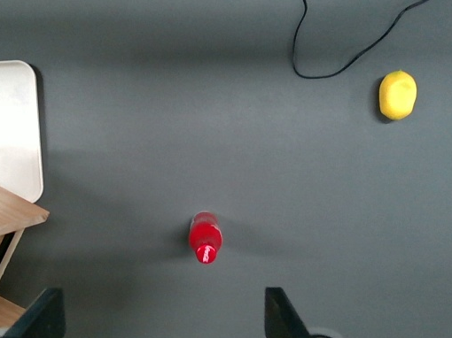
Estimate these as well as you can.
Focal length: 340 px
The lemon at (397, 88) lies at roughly 570 mm from the camera.
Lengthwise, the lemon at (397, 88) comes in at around 82 mm.
